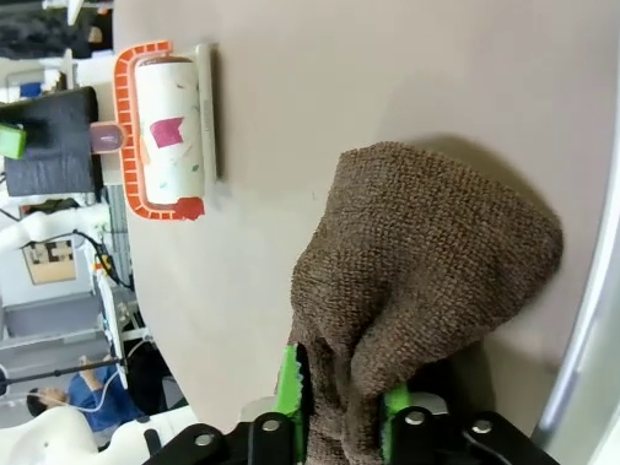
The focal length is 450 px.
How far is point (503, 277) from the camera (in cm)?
10.3
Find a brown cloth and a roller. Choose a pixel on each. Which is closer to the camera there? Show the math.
Brown cloth: pixel (425, 254), depth ≈ 11.1 cm
Roller: pixel (161, 85), depth ≈ 28.5 cm
Depths: 11.1 < 28.5
Closer: brown cloth
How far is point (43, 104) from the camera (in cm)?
30.7
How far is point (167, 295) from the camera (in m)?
0.578
